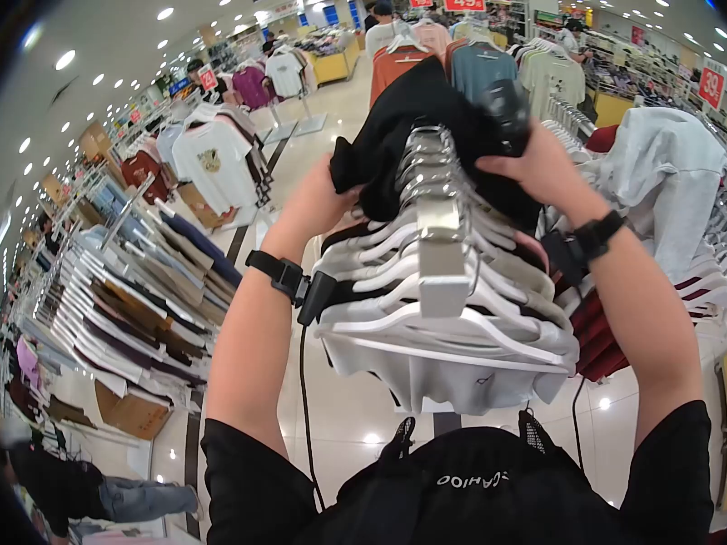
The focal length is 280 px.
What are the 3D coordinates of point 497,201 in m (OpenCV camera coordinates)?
(0.185, -0.101, 0.349)

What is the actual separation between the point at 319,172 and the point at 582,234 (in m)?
0.32

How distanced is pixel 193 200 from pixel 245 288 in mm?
2592

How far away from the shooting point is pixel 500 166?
277 millimetres

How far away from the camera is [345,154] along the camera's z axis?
34.9 centimetres

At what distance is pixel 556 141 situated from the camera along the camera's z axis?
22.7cm

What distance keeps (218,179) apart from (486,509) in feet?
5.72

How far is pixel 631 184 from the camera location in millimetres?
220

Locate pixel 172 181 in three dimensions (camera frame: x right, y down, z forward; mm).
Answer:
(-1711, -815, 1963)

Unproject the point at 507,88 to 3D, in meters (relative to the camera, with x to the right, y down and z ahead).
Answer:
(0.165, -0.221, 0.245)

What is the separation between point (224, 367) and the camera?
257 millimetres

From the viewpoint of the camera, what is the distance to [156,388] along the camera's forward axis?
0.74 m

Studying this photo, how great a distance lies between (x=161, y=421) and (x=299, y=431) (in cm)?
105.5

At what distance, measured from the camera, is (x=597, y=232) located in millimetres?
201

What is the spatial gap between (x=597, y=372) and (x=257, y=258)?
101.3 centimetres

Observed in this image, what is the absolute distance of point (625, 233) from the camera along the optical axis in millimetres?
182

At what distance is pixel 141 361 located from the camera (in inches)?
26.11
